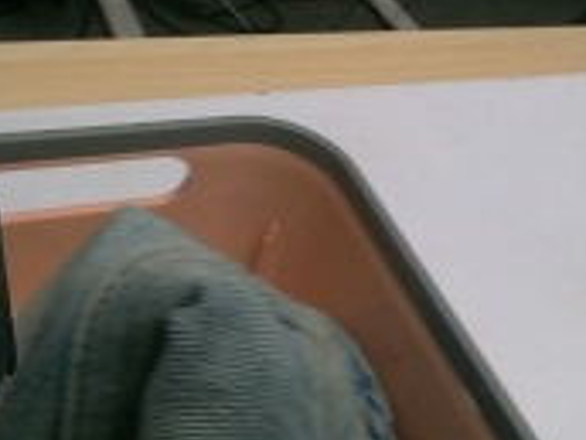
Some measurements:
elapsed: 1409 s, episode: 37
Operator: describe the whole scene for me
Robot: A bin with an orange-brown inside, a dark grey rim and a handle slot rests on a white surface, with faded blue denim-like fabric bunched up in it. Behind it there's a light wood-coloured edge, and past that a dark area with what look like cables.
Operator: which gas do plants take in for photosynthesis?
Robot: Carbon dioxide
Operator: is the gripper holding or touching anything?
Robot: No grip on anything is plain to see in this view.
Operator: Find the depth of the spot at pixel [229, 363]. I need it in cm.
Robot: I'd say 11.1 cm.
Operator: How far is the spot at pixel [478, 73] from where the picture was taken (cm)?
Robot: Approximately 58.0 cm.
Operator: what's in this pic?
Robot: A piece of faded blue denim-like cloth sits in an orange-brown bin with a dark grey rim, on a white surface.
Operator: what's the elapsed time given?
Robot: 1409 s
